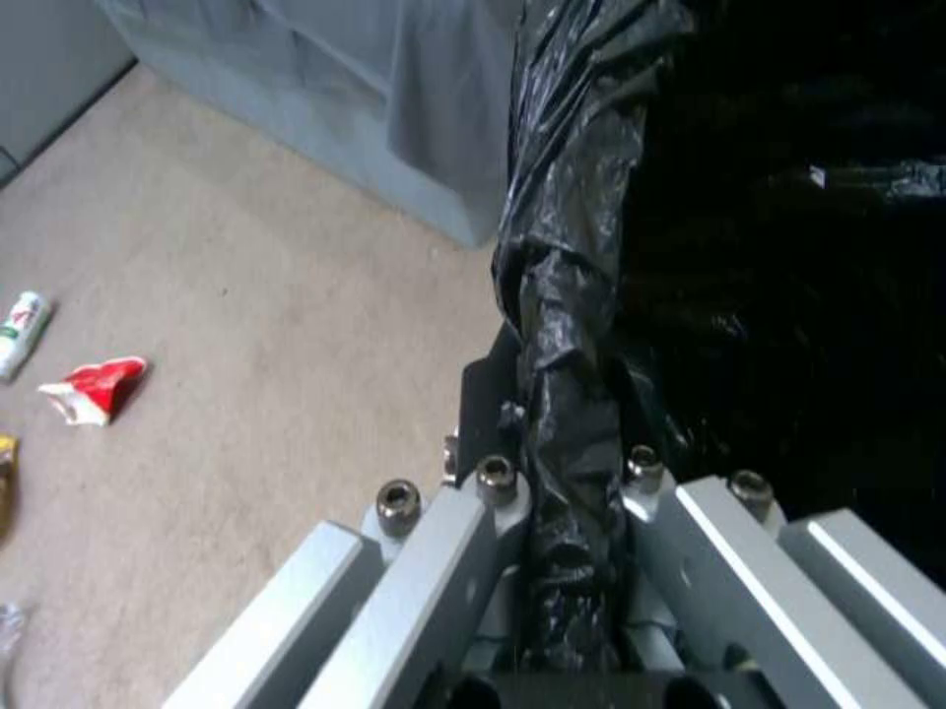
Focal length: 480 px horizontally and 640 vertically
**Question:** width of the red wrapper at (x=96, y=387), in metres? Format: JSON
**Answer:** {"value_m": 0.090}

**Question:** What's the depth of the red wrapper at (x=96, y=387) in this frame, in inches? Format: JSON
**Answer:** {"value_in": 28.1}

